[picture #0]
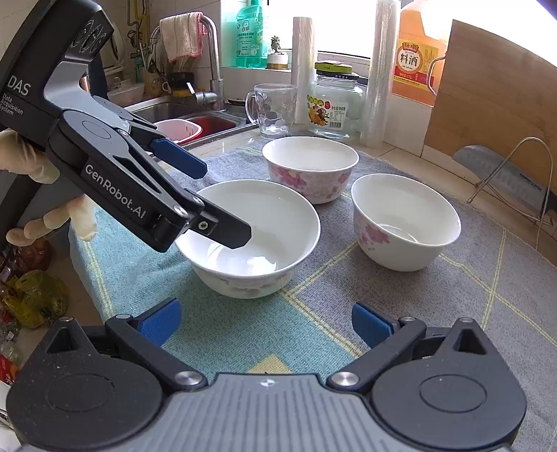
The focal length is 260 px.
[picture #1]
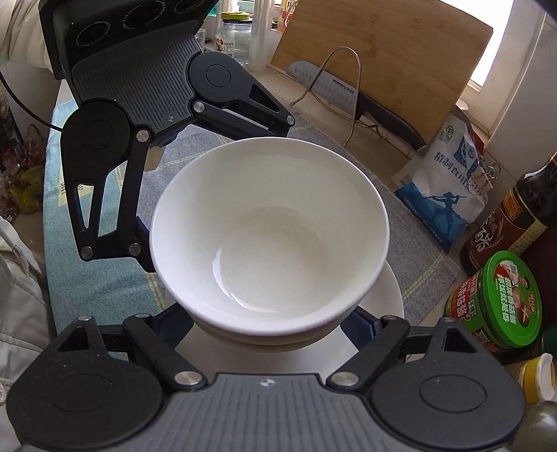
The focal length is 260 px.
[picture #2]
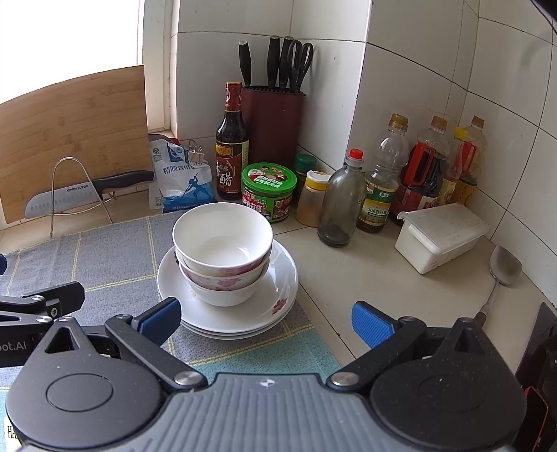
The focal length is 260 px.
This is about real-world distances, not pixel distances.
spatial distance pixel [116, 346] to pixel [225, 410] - 2.2 inches
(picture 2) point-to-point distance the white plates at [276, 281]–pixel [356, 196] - 7.2 inches
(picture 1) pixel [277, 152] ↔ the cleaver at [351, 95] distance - 12.1 inches
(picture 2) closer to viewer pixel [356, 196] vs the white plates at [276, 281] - the white plates at [276, 281]
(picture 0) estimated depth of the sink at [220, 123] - 23.3 inches
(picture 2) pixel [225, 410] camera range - 1.7 inches
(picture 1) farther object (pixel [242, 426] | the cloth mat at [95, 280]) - the cloth mat at [95, 280]
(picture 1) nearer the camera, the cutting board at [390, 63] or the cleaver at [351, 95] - the cutting board
